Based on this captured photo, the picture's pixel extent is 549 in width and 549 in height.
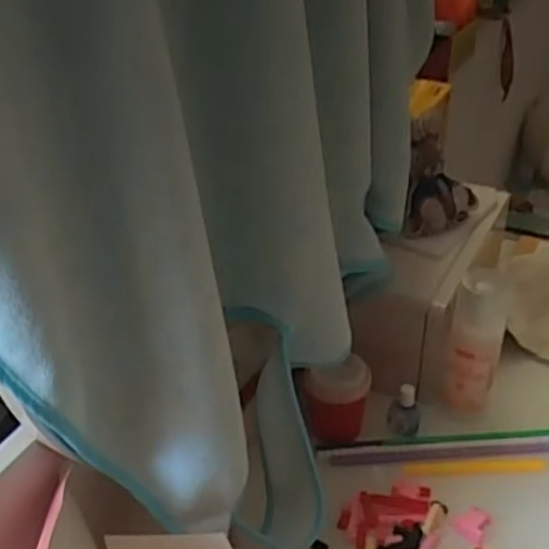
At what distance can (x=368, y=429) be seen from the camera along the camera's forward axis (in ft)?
2.551

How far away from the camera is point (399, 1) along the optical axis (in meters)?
0.544

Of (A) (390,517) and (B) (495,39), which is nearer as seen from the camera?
(A) (390,517)

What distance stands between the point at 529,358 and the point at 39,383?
596 millimetres

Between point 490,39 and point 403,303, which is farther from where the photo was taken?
point 490,39

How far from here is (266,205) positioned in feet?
1.442

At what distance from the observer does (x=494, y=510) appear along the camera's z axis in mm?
625

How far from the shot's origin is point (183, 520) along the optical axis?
0.464 m

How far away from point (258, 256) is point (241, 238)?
0.018m

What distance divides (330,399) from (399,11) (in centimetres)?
31.8

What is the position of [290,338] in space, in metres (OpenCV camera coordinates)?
(0.011, 0.044, 0.504)

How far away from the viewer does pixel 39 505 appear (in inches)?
16.93

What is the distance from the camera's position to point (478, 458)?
67.6 centimetres

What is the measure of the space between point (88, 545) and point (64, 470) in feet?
0.228

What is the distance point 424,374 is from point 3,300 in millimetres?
485

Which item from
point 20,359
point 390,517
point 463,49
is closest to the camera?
point 20,359

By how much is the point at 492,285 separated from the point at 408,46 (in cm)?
21.1

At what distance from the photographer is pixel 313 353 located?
51.2 centimetres

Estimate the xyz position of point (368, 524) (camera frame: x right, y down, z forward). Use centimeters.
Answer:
(7.9, 21.2, 61.4)

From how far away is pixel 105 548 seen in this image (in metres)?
0.458

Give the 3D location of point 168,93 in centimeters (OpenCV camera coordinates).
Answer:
(-4.8, -8.0, 33.4)

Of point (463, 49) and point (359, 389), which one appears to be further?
point (463, 49)

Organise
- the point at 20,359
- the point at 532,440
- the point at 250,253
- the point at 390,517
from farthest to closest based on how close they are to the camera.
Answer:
the point at 532,440 → the point at 390,517 → the point at 250,253 → the point at 20,359
